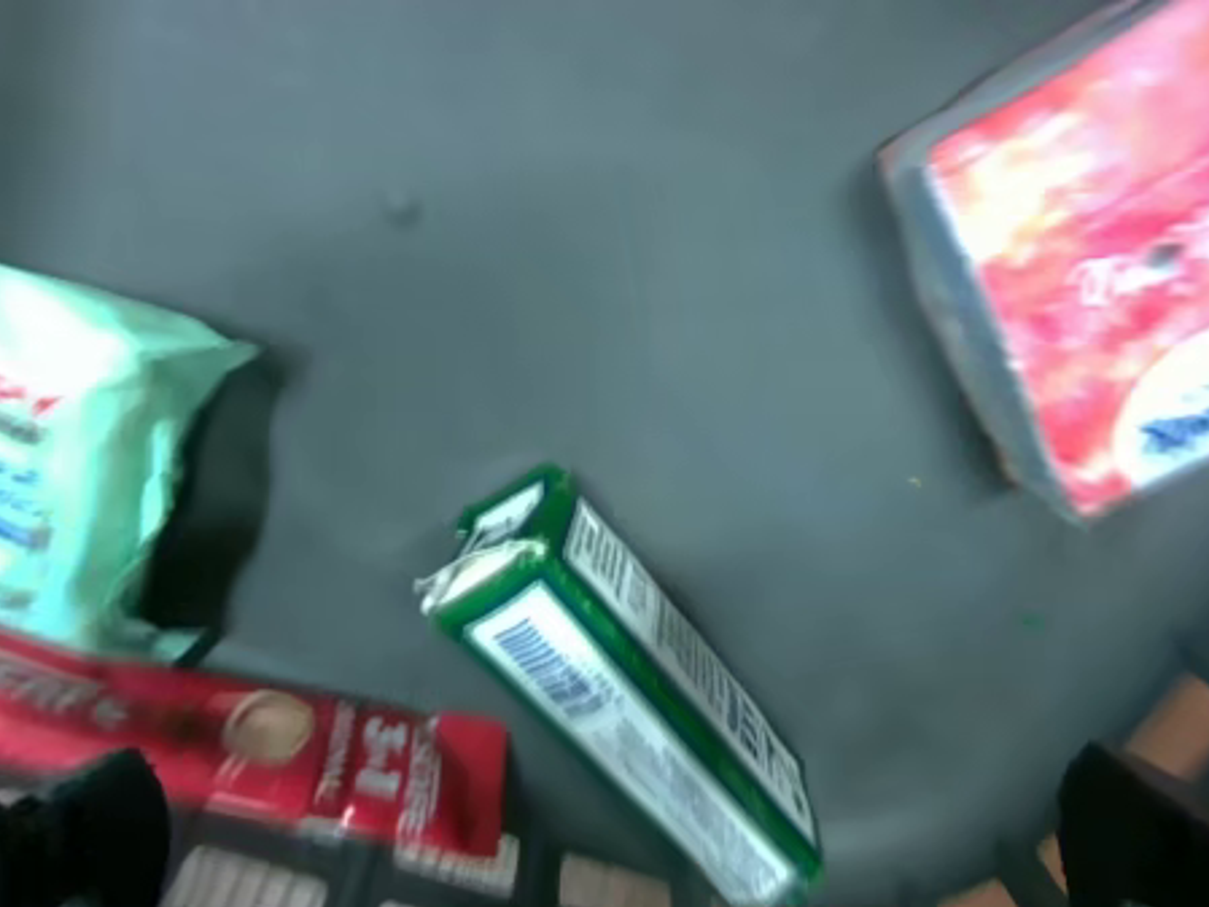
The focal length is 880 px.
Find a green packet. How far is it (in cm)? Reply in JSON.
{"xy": [545, 596], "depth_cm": 14.6}
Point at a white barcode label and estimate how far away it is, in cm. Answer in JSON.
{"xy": [604, 563], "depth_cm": 16.3}
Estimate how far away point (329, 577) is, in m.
0.18
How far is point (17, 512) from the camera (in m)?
0.15
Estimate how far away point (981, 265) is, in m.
0.13
